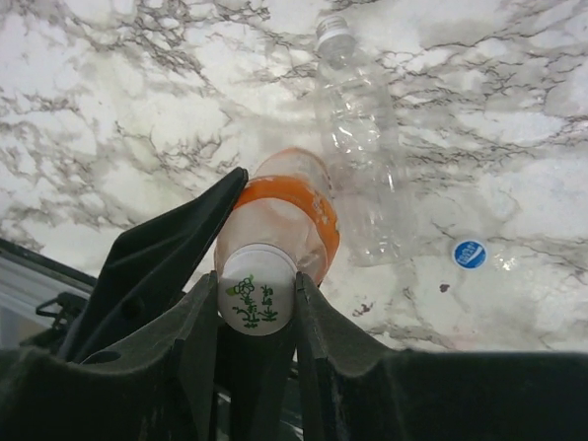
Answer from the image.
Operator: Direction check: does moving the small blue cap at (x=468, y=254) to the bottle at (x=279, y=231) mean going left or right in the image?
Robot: left
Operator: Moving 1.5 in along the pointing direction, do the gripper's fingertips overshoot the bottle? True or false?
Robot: true
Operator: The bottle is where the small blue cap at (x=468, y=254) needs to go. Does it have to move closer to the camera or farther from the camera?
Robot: closer
